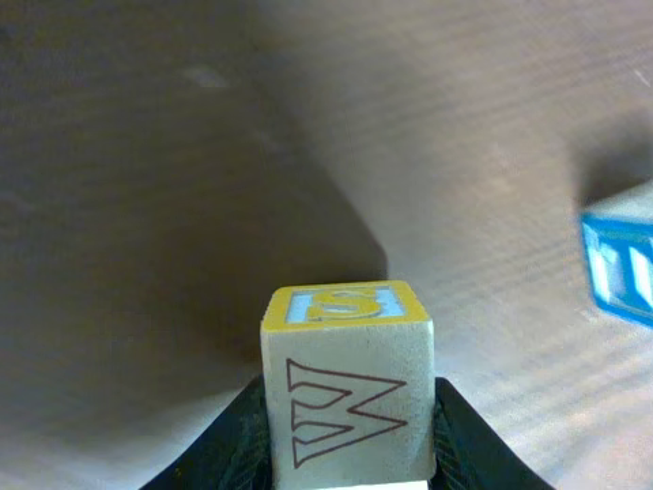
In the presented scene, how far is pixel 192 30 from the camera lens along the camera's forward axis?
92 millimetres

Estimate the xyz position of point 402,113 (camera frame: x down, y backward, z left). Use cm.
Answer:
(-3.1, -10.5, -1.8)

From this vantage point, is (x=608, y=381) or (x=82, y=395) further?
(x=608, y=381)

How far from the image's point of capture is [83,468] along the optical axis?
0.099 metres

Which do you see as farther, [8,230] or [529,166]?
[529,166]

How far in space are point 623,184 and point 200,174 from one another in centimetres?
11.7

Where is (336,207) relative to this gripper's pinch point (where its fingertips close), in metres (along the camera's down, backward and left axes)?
(-0.043, -0.009, 0.001)

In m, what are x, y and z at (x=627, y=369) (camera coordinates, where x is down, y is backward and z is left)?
(0.039, -0.133, -0.095)

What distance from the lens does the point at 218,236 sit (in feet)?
0.325

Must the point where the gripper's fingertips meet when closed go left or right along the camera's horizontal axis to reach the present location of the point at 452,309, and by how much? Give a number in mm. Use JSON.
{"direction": "right", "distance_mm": 29}

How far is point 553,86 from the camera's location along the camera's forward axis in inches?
4.49

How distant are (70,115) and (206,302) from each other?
47mm

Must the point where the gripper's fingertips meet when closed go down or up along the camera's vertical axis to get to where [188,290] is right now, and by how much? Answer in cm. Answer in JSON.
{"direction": "up", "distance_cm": 2.4}

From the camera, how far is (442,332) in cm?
11.6

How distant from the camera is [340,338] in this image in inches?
3.08

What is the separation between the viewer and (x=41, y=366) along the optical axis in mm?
94

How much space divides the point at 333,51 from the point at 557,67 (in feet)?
0.201

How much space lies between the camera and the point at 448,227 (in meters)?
0.112

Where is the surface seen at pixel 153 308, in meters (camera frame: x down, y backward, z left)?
(0.014, -0.098, 0.037)

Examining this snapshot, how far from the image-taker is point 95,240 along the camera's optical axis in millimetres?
93

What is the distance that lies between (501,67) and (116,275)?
0.340 feet

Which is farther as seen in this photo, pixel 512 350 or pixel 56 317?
pixel 512 350

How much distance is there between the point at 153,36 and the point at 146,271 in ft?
0.159

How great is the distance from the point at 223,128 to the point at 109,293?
42 mm

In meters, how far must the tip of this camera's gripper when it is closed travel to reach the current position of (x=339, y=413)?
0.016
